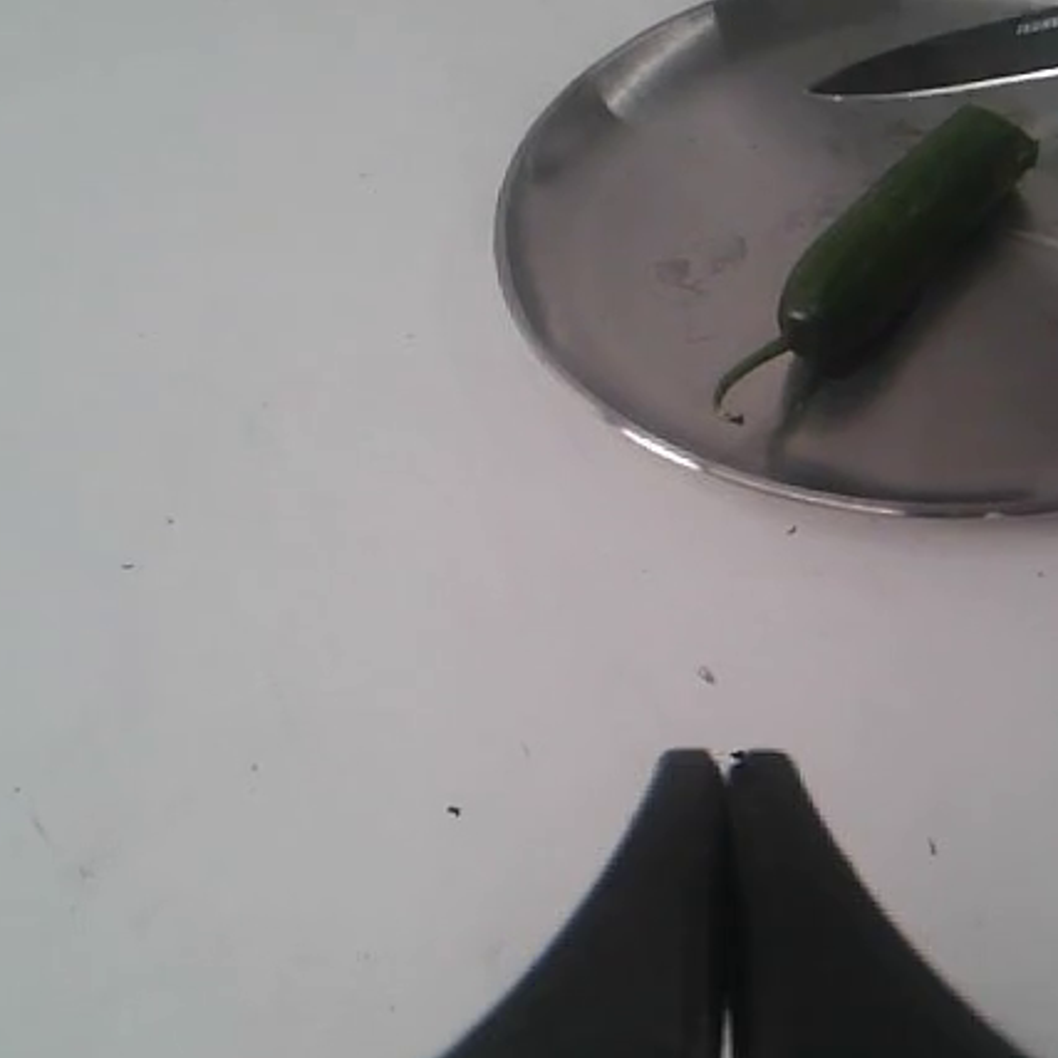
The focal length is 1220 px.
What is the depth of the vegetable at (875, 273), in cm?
34.1
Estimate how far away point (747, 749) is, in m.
0.252
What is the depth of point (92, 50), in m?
0.519
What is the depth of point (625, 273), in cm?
36.1
